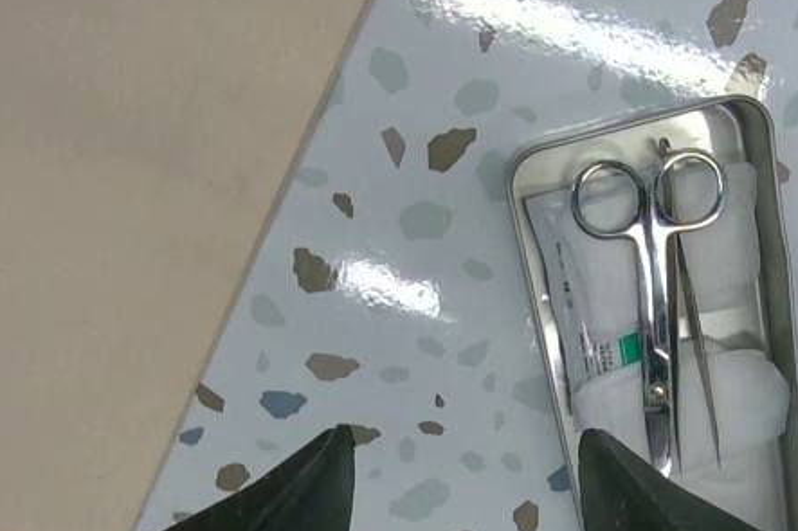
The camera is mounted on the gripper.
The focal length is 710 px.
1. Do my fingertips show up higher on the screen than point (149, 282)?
No.
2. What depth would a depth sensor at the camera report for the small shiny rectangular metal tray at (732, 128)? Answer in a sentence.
The camera is 248 mm from the small shiny rectangular metal tray at (732, 128).
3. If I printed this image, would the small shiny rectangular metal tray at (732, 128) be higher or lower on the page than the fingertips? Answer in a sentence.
In the image, the small shiny rectangular metal tray at (732, 128) appears higher than the fingertips.
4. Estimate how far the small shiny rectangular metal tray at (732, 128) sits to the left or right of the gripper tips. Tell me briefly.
Estimate: 93 mm right.
